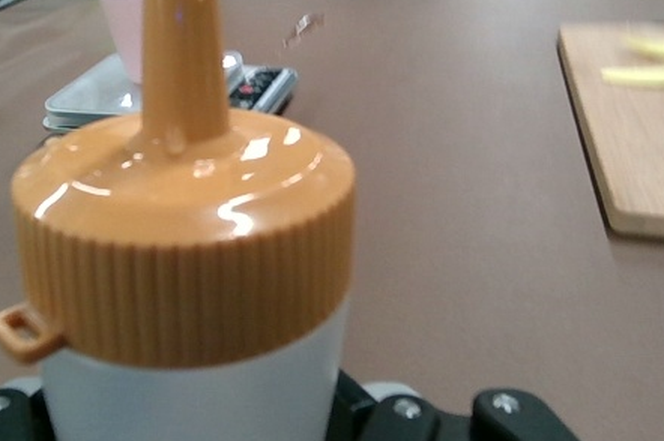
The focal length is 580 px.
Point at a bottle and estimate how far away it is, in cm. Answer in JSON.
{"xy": [185, 227], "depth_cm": 7.7}
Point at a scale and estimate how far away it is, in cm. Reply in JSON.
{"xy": [101, 95], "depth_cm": 50.9}
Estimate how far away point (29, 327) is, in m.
0.085
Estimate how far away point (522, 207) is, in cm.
36.5
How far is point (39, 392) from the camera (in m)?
0.117
